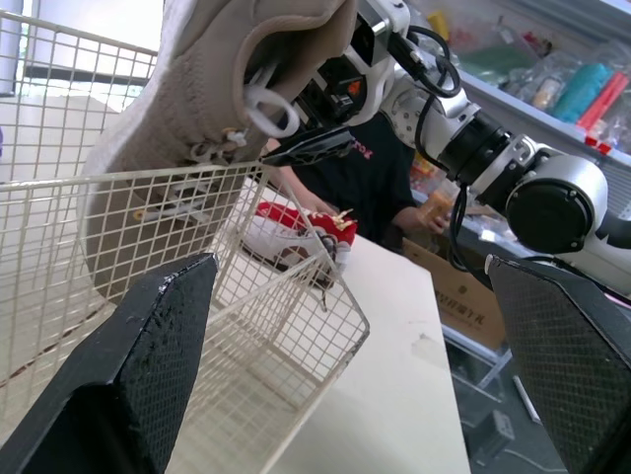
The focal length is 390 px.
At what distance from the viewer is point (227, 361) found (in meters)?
0.348

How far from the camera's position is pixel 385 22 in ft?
0.731

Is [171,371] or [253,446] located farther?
[253,446]

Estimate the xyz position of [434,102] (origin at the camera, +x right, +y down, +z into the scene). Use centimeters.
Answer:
(9.8, -11.4, 32.7)

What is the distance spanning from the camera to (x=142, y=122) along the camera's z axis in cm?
19.3

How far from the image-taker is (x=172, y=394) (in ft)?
0.238

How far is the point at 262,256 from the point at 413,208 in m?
0.607

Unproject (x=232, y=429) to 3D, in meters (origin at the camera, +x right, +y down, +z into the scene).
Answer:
(-0.067, 0.151, 0.306)

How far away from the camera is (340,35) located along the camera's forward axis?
0.169 meters

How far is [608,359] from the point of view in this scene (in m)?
0.061

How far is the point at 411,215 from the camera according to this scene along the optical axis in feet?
3.344

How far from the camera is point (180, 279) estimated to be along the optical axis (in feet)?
0.254

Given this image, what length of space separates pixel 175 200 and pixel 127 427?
16.9 cm

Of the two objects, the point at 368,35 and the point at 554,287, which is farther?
the point at 368,35

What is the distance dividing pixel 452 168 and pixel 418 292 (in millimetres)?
385

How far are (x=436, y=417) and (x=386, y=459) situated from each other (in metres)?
0.105

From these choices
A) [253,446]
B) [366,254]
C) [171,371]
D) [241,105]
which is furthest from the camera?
[366,254]

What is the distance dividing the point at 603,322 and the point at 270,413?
12.55 inches

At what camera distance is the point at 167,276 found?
76 mm

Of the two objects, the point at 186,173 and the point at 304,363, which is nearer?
the point at 186,173

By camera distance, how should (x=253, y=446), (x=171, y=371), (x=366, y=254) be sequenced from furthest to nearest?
(x=366, y=254) > (x=253, y=446) > (x=171, y=371)

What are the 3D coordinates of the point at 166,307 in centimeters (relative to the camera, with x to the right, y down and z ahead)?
(-2.7, 1.3, 7.0)

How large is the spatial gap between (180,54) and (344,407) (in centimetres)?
33.8
